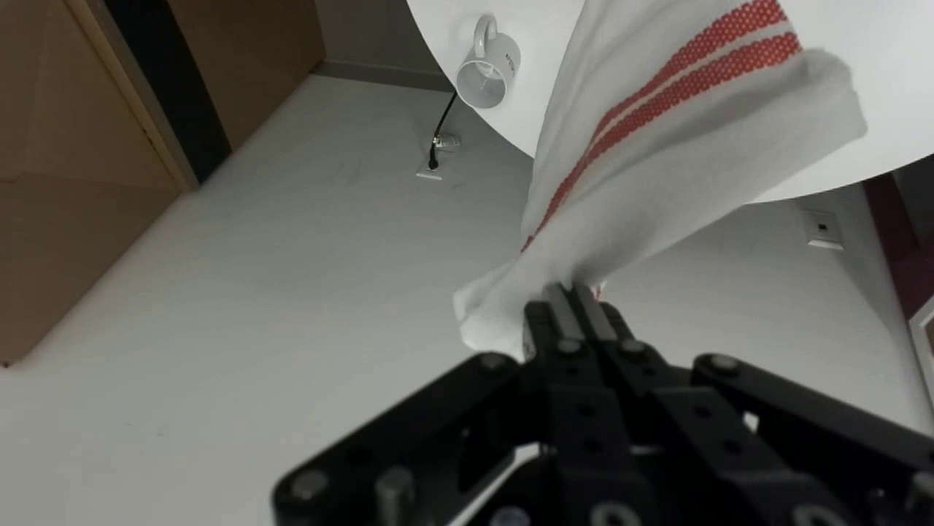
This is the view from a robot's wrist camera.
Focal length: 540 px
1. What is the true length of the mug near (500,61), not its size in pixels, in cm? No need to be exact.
12 centimeters
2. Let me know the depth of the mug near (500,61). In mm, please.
797 millimeters
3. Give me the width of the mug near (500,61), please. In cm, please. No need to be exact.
8 centimeters
